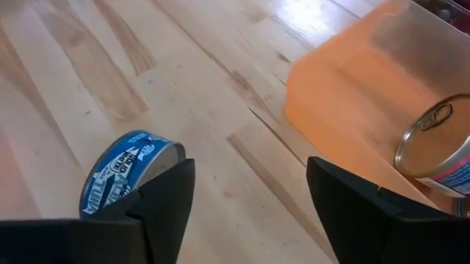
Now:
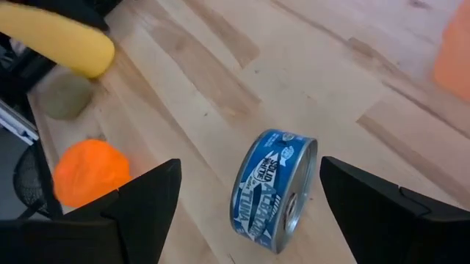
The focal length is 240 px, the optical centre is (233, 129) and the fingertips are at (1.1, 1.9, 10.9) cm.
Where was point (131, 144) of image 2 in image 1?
out of view
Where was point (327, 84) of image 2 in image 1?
[209, 104]
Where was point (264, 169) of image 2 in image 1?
[121, 161]
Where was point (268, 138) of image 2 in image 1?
[133, 136]
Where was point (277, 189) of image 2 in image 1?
[129, 180]
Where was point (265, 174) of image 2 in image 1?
[121, 166]
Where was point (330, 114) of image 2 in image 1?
[206, 129]
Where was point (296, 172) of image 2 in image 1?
[150, 167]
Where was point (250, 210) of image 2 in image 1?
[100, 200]
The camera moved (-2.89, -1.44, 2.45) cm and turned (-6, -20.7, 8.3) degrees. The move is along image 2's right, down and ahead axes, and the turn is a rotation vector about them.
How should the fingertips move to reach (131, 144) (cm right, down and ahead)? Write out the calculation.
In image 1: out of view, so can't triangulate
Depth by eye ≈ 29.5 cm
Right of the camera ≈ -12.7 cm
Down from the camera ≈ 1.8 cm
From the fingertips = (right, down, depth) - fingertips = (-12.7, 1.8, 29.5) - (1.1, 1.9, 10.9) = (-13.8, -0.1, 18.6) cm
If I closed now, would that point be between the fingertips? no
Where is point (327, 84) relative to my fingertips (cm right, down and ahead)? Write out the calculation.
In image 1: (209, 104)
Lens distortion: small
Without the rotation = (209, 104) rotated by (6, 20.7, -8.3) degrees = (292, 74)
Shift in x = 292 - 327 = -35 px
Pixels from centre = 292 - 233 = 59 px
Depth = (focal length · move right - pixels from centre · move ahead) / shift = (240 · (-2.89) - 59 · 2.45) / (-35) = (-693.6 - 144.55) / (-35) = -838.15 / (-35) = 23.9 cm
Right of the camera = (x - centre x) · depth / focal length = (327 - 233) · 23.9 / 240 = 9.4 cm
Down from the camera = (y - centre y) · depth / focal length = (84 - 129) · 23.9 / 240 = -4.5 cm
From the fingertips = (right, down, depth) - fingertips = (9.4, -4.5, 23.9) - (1.1, 1.9, 10.9) = (8.3, -6.4, 13.0) cm
If I closed now, would that point be between the fingertips? no
